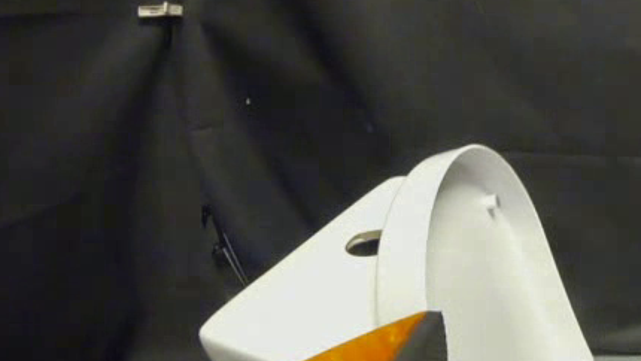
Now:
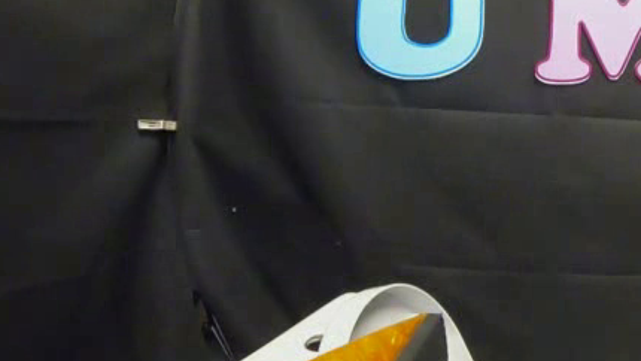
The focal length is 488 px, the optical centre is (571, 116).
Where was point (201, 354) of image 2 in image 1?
[211, 280]
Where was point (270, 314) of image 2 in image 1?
[288, 224]
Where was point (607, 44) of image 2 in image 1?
out of view
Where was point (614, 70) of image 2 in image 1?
out of view
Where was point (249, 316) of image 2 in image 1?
[265, 230]
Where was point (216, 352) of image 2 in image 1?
[228, 277]
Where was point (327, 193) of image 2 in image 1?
[356, 69]
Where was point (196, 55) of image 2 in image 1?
out of view
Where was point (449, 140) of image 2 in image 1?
[504, 1]
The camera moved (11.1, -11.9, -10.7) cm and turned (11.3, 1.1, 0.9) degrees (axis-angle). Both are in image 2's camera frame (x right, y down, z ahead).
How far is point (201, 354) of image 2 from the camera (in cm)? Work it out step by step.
Match in image 1: (211, 280)
Lens distortion: too large to triangulate
Estimated depth: about 95.1 cm
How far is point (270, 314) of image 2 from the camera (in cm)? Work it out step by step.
Match in image 1: (288, 224)
Lens distortion: too large to triangulate
Estimated depth: about 100.3 cm
